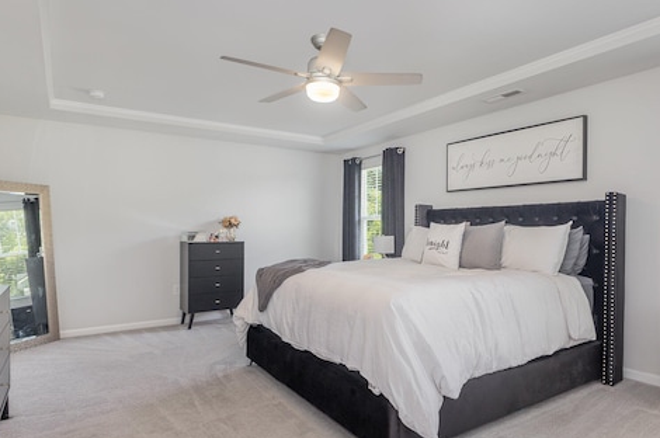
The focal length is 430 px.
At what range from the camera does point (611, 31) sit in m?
2.74

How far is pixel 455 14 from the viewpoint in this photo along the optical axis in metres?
2.64

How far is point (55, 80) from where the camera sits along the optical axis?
4.02 metres

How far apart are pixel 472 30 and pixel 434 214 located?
7.94ft

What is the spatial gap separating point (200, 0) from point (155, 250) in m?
3.68

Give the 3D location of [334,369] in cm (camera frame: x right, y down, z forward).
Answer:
(4, 90, 253)

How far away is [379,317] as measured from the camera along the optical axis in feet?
7.15

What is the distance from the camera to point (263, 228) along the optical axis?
633 centimetres

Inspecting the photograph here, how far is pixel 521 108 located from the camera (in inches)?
161

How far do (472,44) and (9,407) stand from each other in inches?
157

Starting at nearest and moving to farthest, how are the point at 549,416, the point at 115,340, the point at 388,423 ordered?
the point at 388,423 < the point at 549,416 < the point at 115,340

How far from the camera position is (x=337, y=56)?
244cm

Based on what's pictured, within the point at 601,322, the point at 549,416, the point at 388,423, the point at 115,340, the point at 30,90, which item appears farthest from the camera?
the point at 115,340

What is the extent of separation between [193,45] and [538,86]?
9.17 feet

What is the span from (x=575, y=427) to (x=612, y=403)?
545 millimetres

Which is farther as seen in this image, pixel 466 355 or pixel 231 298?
pixel 231 298

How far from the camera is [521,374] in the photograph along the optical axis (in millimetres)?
2556

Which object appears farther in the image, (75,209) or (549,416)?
(75,209)

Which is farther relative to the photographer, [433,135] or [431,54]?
[433,135]

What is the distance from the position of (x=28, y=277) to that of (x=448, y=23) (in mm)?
4697

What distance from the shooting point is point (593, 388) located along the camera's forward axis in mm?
3005

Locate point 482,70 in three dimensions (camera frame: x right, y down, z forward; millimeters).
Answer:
(1281, -1234, 3506)

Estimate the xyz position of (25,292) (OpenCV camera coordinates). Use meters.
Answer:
(-3.06, 0.76, 4.67)
